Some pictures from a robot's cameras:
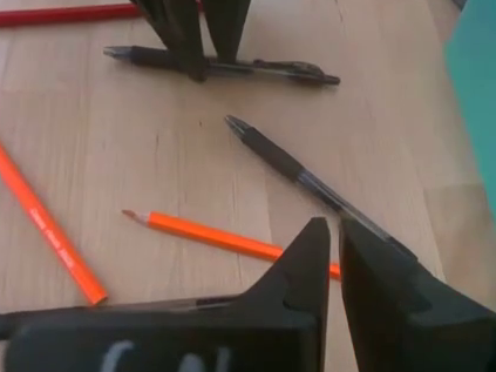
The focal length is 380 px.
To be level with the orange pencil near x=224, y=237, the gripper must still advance 78 millimetres.
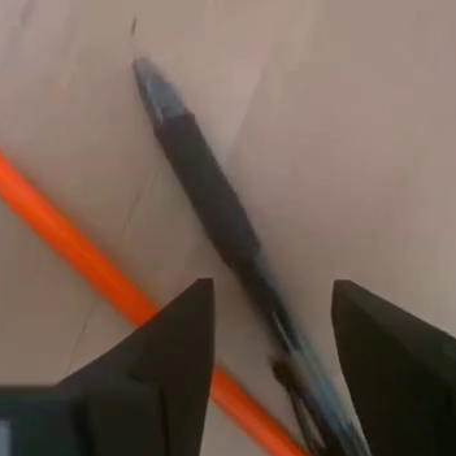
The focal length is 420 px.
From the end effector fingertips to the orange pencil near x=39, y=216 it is 61 millimetres.
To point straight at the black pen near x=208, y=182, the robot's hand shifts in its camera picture up.
